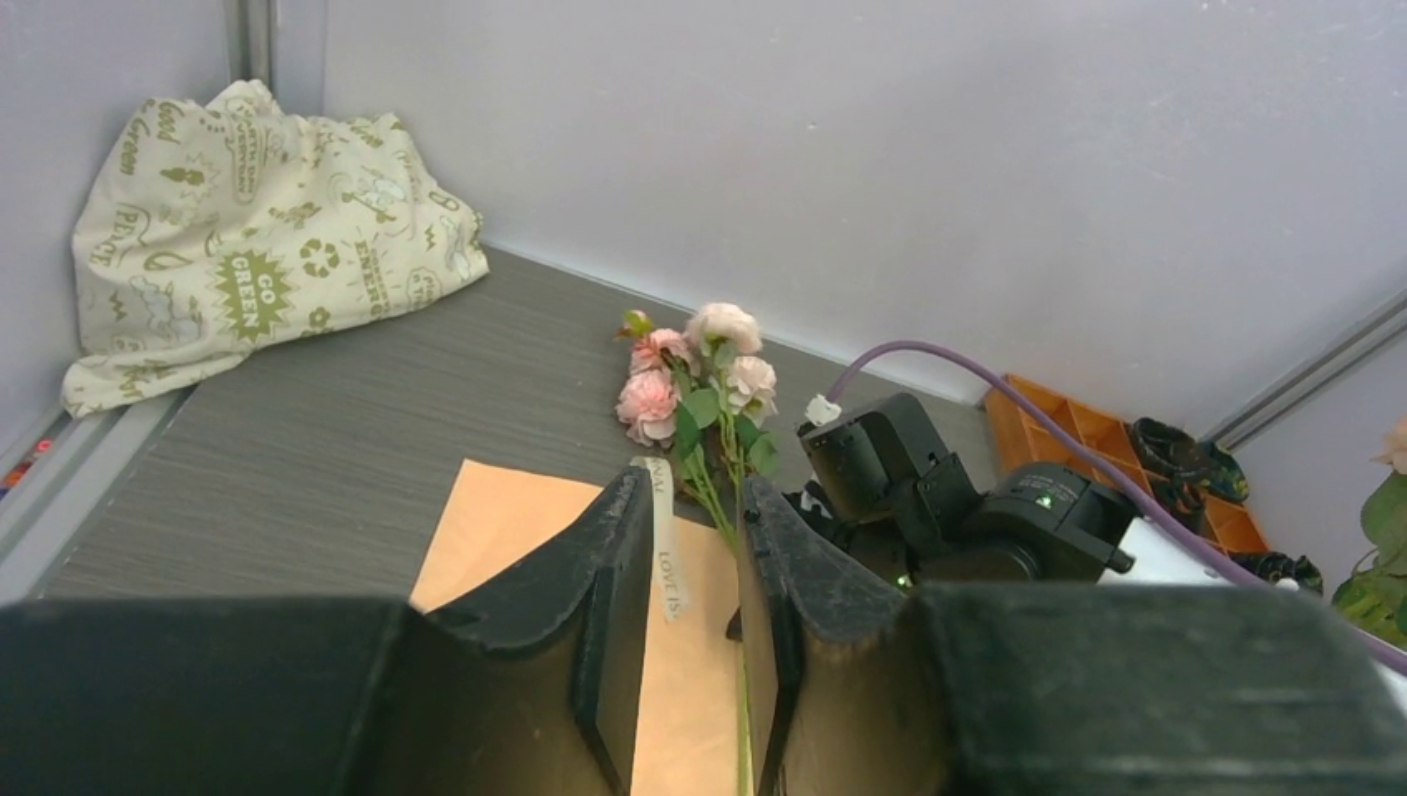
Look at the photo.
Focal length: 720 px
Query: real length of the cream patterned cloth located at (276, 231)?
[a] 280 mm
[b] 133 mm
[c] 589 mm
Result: [a] 280 mm
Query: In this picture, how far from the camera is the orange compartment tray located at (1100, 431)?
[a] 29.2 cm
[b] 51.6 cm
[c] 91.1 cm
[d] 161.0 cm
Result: [c] 91.1 cm
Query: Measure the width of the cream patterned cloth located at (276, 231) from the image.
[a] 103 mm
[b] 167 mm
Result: [b] 167 mm
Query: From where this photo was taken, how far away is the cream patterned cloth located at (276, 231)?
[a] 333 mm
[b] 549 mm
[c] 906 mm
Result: [b] 549 mm
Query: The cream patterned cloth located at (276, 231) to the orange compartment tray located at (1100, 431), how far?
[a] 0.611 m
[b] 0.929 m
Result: [b] 0.929 m
